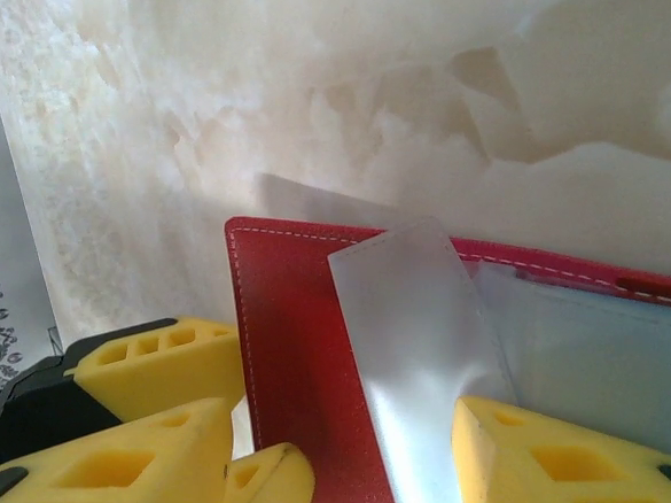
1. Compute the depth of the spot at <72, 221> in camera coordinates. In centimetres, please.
Close to 33.2 centimetres.
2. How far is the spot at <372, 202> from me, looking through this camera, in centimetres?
It's 11.1 centimetres away.
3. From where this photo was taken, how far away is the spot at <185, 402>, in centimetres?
Somewhere near 15.8 centimetres.
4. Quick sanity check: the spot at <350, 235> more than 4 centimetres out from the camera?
yes
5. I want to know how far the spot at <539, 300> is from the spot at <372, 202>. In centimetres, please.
Just about 4.6 centimetres.
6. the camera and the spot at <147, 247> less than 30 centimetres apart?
yes
